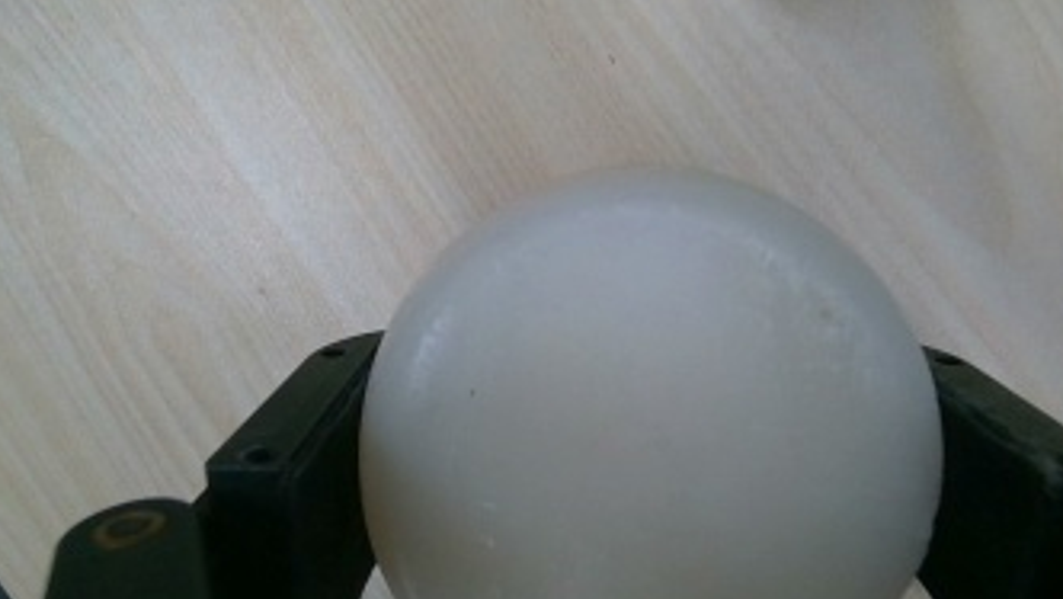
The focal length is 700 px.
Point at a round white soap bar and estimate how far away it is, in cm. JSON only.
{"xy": [651, 434], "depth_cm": 7.1}
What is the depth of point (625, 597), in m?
0.073
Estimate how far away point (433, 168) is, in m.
0.154
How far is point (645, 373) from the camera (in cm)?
7.1
